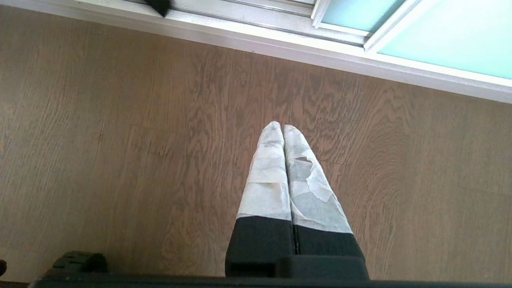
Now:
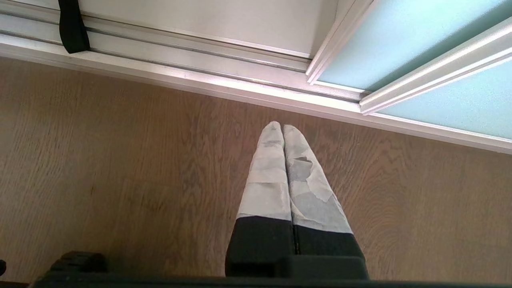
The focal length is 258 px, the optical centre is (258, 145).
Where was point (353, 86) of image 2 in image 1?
[356, 27]
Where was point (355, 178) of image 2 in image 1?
[359, 126]
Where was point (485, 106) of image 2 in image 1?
[488, 25]
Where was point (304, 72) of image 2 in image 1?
[309, 16]
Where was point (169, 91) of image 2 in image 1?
[175, 40]
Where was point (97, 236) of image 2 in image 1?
[105, 182]
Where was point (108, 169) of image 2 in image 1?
[115, 116]
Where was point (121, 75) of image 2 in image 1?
[129, 23]
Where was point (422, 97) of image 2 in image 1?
[426, 20]
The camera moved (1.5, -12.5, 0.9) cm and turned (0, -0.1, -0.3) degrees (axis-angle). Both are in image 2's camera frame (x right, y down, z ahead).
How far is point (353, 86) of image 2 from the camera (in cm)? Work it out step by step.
Same point in image 1: (356, 27)
Lens distortion: small
With the camera's turn undone = (356, 27) rotated by (0, 0.1, 0.3) degrees = (357, 27)
Parallax in y = 27 − 86 = -59 px
Pixels from centre = 27 − 145 = -118 px
Depth = (focal length × move down − pixels from centre × move ahead) ÷ parallax = (258 × (-12.5) − (-118) × 0.9) ÷ (-59) = (-3225 − (-106.2)) ÷ (-59) = -3118.8 ÷ (-59) = 52.9 cm
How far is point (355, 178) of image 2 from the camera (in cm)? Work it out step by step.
Same point in image 1: (359, 126)
Lens distortion: small
With the camera's turn undone = (359, 126) rotated by (0, 0.1, 0.3) degrees = (360, 127)
Parallax in y = 127 − 178 = -51 px
Pixels from centre = 127 − 145 = -18 px
Depth = (focal length × move down − pixels from centre × move ahead) ÷ parallax = (258 × (-12.5) − (-18) × 0.9) ÷ (-51) = (-3225 − (-16.2)) ÷ (-51) = -3208.8 ÷ (-51) = 62.9 cm
